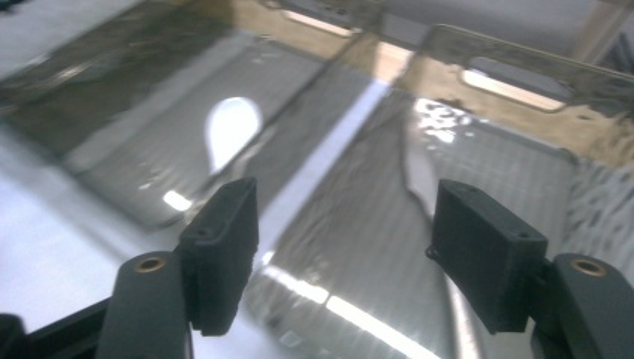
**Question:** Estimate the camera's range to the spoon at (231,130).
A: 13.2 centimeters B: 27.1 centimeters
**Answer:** B

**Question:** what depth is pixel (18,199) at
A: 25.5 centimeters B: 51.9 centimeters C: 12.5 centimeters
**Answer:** A

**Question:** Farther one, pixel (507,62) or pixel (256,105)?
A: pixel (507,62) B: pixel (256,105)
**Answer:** B

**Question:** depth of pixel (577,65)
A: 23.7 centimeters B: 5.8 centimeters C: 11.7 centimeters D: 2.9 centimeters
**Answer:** A

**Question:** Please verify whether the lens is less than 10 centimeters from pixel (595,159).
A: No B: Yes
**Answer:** A

